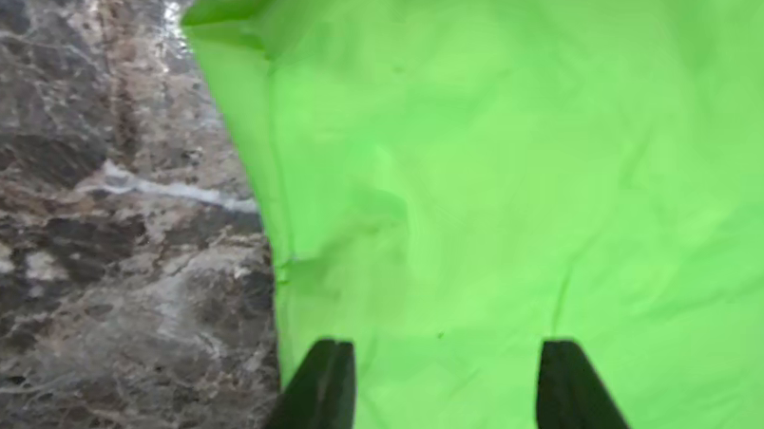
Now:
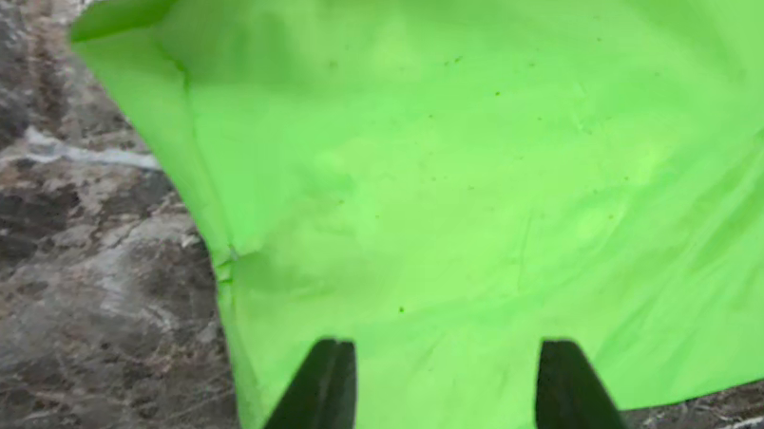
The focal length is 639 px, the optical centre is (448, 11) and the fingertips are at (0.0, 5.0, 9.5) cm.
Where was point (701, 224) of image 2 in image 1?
[732, 274]
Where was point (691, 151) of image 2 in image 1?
[724, 197]
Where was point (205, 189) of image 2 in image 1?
[275, 185]
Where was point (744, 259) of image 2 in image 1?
out of view
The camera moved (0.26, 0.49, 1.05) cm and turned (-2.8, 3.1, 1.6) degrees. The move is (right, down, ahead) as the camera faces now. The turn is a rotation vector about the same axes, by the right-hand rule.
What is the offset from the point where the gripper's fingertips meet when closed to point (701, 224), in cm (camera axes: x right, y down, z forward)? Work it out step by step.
In image 1: (732, 274)
Lens distortion: small
With the camera's turn undone = (732, 274) rotated by (2.8, -3.1, -1.6) degrees = (693, 226)
Disparity in x = 693 − 701 = -8 px, too small to triangulate
Depth by eye ≈ 21.4 cm
Right of the camera ≈ 8.5 cm
Down from the camera ≈ 6.7 cm
From the fingertips = (right, down, depth) − fingertips = (8.5, 6.7, 21.4) − (0.0, 5.0, 9.5) = (8.5, 1.7, 11.9) cm
Would closing now pinch that exact spot? no
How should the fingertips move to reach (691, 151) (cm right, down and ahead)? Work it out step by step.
In image 1: (724, 197)
Lens distortion: small, but non-square pixels can throw off triangulation
Depth by eye ≈ 19.2 cm
Right of the camera ≈ 7.3 cm
Down from the camera ≈ 3.9 cm
From the fingertips = (right, down, depth) − fingertips = (7.3, 3.9, 19.2) − (0.0, 5.0, 9.5) = (7.3, -1.1, 9.7) cm
Would closing now pinch that exact spot? no
